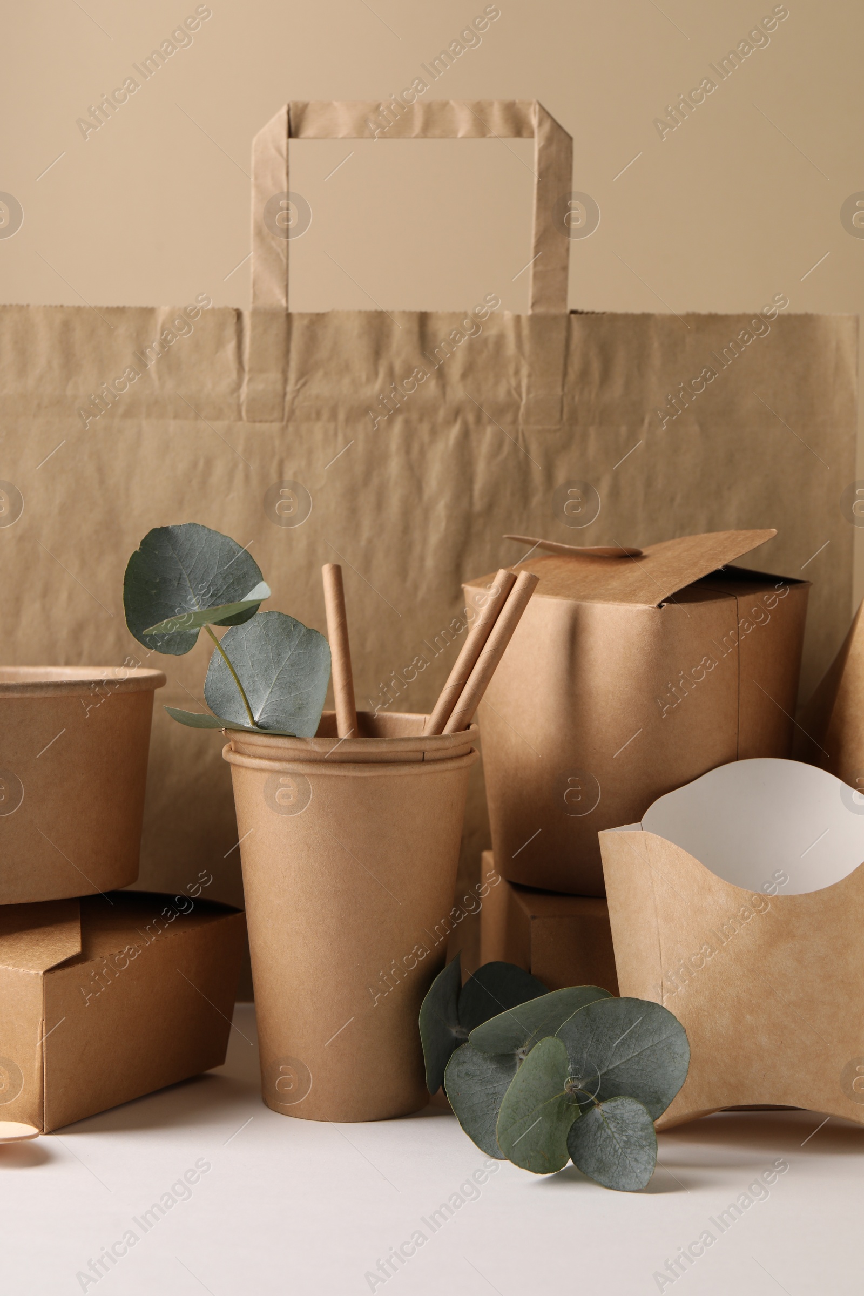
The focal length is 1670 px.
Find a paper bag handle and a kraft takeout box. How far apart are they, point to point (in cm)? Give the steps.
Paper bag handle: at (417, 127), depth ≈ 58.4 cm
Kraft takeout box: at (631, 694), depth ≈ 52.2 cm
Difference in the image plane ≈ 20.7 cm
Depth difference = 58.4 - 52.2 = 6.2 cm
Straight-line distance = √(difference in the image plane² + depth difference²) = √(20.7² + 6.2²) = 21.6 cm
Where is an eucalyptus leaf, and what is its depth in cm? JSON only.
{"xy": [533, 1020], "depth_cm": 47.1}
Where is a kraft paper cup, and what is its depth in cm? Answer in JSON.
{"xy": [348, 922], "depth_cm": 48.9}
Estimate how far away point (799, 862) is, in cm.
50.8
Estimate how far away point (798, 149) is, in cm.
78.2
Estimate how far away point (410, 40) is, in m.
0.783
